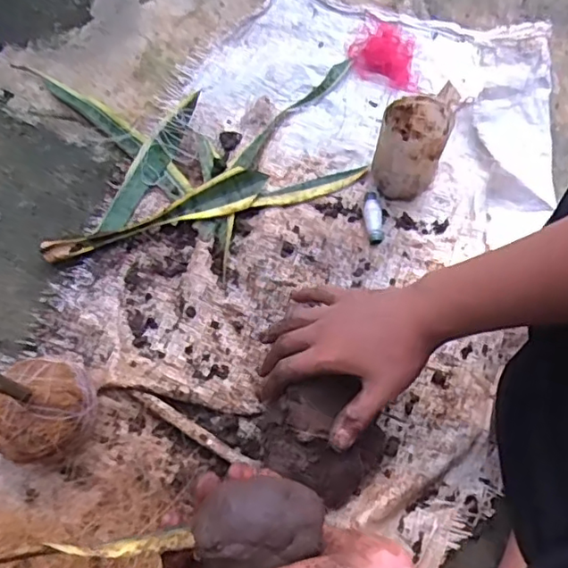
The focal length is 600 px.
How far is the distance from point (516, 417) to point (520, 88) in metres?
0.377

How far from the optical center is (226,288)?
2.043 feet

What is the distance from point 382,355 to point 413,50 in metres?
0.452

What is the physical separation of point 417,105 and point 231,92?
0.753ft

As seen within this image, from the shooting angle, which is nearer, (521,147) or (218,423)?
(218,423)

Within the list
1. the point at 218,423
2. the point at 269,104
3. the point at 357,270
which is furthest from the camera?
the point at 269,104

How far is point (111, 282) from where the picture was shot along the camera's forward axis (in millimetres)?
619

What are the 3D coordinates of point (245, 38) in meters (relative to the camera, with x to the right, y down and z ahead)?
(-0.048, -0.305, 0.745)

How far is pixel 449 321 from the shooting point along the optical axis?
0.433m

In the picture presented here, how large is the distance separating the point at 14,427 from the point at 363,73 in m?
0.546

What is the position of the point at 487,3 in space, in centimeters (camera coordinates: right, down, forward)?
(26.5, -36.7, 78.0)

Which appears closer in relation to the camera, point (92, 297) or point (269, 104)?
point (92, 297)

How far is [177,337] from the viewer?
60.1 centimetres

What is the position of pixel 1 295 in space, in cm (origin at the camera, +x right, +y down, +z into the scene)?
(-29.2, 1.2, 61.8)

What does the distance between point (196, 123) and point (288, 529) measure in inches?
19.61

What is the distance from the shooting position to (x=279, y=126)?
2.284 ft

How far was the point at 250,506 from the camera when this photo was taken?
309 mm

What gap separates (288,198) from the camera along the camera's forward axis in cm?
66.4

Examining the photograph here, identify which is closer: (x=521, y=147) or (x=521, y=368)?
(x=521, y=368)

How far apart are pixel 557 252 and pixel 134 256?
0.418 meters

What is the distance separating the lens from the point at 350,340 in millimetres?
472

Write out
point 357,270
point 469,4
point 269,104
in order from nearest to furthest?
point 357,270 < point 269,104 < point 469,4

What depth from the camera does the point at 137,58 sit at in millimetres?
743
